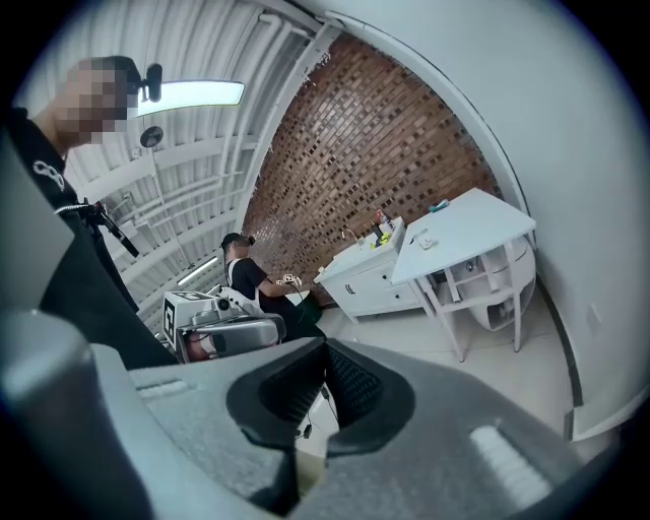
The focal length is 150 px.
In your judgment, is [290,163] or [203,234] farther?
[203,234]

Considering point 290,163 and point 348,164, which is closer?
point 348,164

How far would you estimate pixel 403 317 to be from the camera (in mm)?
1374

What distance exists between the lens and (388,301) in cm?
130.7

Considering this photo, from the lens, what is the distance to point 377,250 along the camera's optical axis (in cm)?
107.7

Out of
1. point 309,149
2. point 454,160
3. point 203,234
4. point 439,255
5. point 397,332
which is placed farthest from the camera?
point 203,234

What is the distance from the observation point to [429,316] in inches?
44.73

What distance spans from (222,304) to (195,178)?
8.356 ft

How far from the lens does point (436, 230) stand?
2.421 feet

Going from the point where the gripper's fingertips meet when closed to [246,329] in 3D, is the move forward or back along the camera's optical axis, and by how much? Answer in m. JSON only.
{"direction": "forward", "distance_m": 0.028}

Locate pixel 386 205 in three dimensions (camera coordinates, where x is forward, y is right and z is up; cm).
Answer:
(133.2, 56.2, 50.4)

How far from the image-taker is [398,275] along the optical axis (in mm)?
653

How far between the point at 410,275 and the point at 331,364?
1.950ft

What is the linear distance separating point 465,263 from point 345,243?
1320mm

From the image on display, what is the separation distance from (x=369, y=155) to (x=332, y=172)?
1.341 ft

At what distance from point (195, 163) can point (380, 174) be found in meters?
2.26

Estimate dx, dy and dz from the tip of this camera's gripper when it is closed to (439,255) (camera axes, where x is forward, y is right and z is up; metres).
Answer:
(0.434, 0.466, 0.071)

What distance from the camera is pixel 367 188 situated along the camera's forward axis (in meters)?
1.34

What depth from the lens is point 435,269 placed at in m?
0.50

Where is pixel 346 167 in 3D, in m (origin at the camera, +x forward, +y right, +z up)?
(1.329, 0.199, 0.885)

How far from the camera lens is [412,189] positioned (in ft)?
3.69

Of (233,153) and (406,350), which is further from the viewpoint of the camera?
(233,153)

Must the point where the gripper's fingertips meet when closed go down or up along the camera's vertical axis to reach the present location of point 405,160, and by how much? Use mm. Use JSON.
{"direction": "up", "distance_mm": 850}

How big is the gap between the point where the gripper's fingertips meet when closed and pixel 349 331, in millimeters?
1922

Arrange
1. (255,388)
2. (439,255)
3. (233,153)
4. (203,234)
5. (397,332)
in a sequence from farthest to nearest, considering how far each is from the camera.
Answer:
(203,234), (233,153), (397,332), (439,255), (255,388)

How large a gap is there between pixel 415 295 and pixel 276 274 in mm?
2884

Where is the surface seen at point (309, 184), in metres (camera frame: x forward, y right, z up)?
(1.661, -0.192, 0.871)
